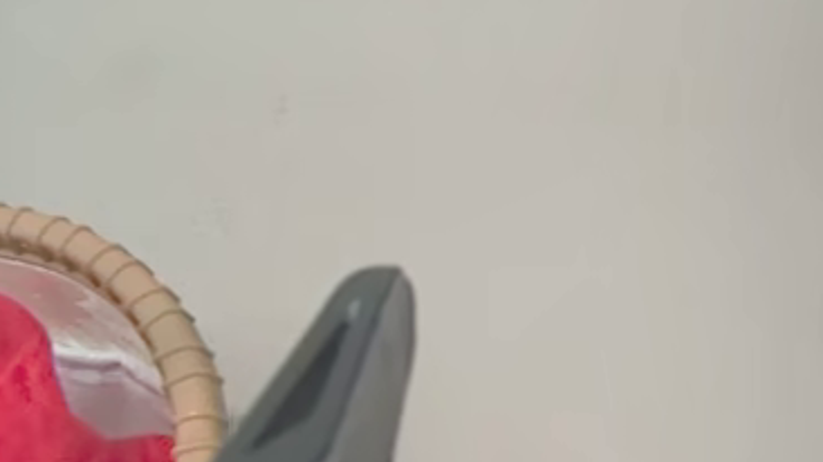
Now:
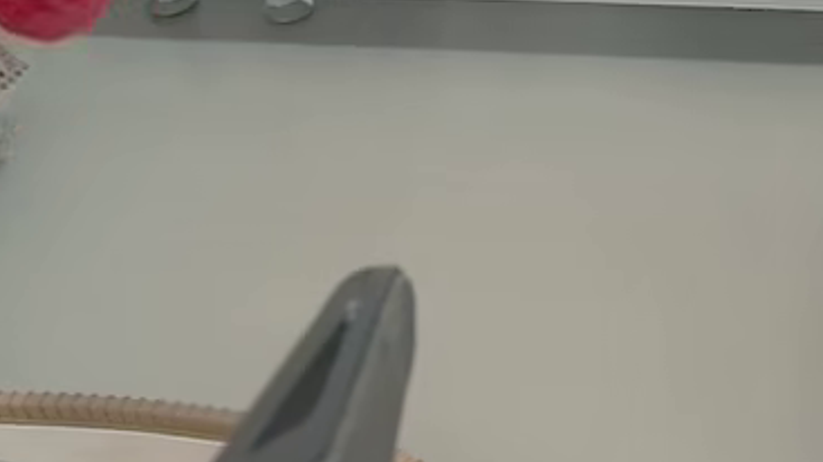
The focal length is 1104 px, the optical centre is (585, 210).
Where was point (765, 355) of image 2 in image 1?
[721, 42]
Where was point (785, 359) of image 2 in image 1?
[749, 47]
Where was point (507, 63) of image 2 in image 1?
out of view
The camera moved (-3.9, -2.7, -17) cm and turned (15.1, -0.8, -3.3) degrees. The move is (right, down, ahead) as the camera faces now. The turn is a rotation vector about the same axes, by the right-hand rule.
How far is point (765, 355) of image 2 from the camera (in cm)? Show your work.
Match in image 1: (721, 42)
Lens distortion: small
With the camera's turn undone = (721, 42) rotated by (-15.1, 0.8, 3.3) degrees = (737, 343)
Parallax in x = 737 − 765 = -28 px
Pixels from centre = 737 − 585 = 152 px
Depth = (focal length × move right − pixels from centre × move ahead) ÷ parallax = (1104 × (-3.9) − 152 × (-17)) ÷ (-28) = (-4305.6 − (-2584)) ÷ (-28) = -1721.6 ÷ (-28) = 61.5 cm
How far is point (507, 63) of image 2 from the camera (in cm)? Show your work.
Match in image 1: out of view, so can't triangulate
Depth ≈ 80.1 cm
